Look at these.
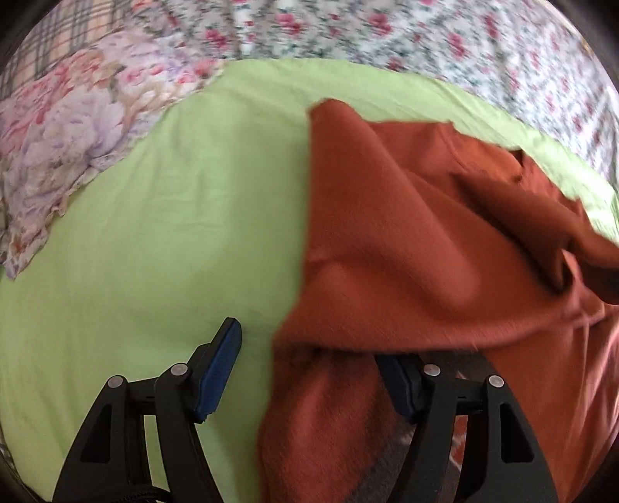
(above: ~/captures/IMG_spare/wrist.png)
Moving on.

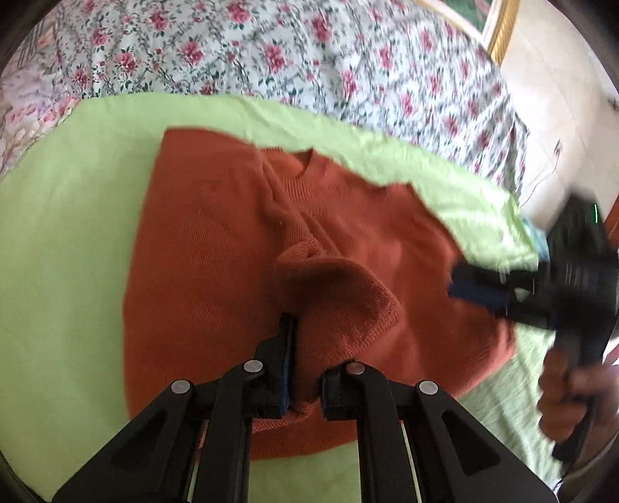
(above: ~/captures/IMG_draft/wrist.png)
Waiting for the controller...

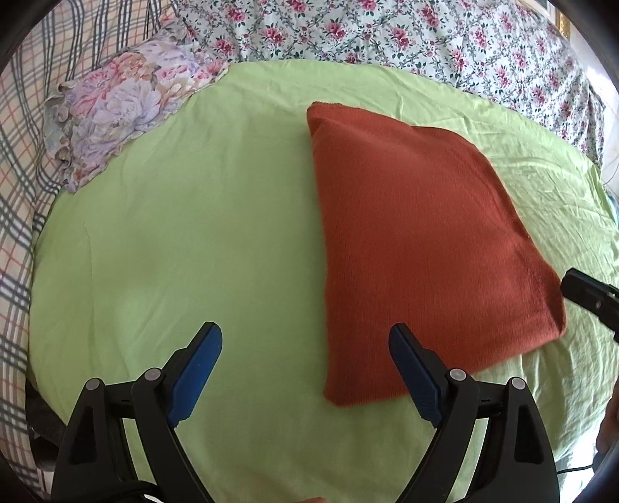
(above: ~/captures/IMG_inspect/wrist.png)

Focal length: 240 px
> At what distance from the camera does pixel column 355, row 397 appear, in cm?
11.6cm
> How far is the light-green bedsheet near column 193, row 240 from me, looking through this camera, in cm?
20.5cm
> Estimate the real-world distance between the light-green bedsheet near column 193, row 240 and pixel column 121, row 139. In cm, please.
34.2cm
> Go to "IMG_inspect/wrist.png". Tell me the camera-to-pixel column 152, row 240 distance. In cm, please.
20.4cm
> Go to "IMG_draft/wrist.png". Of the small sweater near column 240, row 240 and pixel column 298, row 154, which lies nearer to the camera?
the small sweater near column 240, row 240
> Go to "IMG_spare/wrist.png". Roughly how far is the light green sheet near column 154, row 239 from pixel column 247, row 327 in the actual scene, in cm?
11.9cm
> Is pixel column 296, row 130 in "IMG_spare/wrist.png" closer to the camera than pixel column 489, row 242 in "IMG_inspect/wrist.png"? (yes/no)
no
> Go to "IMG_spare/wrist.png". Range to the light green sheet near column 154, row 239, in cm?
18.3cm
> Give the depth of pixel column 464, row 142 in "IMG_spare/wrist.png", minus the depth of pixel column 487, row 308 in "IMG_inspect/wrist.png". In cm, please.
8.0cm
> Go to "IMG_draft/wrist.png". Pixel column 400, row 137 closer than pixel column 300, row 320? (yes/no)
no
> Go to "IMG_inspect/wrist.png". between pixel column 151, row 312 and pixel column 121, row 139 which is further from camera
pixel column 121, row 139
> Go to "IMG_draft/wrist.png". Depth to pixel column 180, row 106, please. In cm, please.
28.9cm
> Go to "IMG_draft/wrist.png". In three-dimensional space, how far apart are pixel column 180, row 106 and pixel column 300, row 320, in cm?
38.8cm
